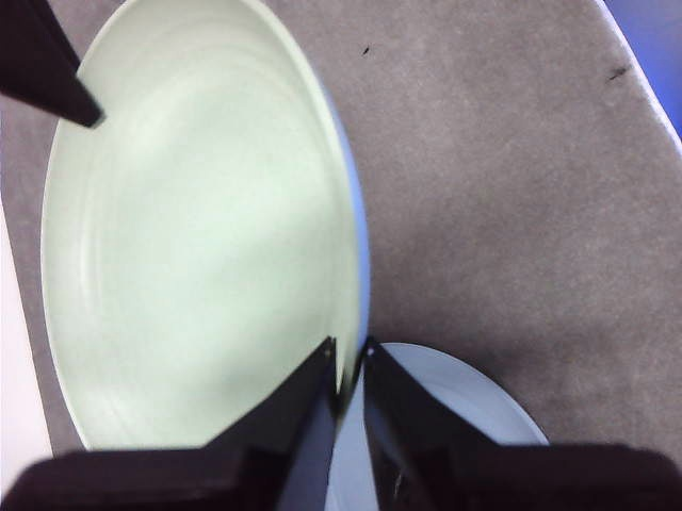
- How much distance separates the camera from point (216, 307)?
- 17.1 cm, roughly.
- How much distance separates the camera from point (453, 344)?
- 30.3 cm, roughly.
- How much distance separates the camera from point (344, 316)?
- 13.0 cm, roughly.
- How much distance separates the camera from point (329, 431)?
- 12.0 cm, roughly.
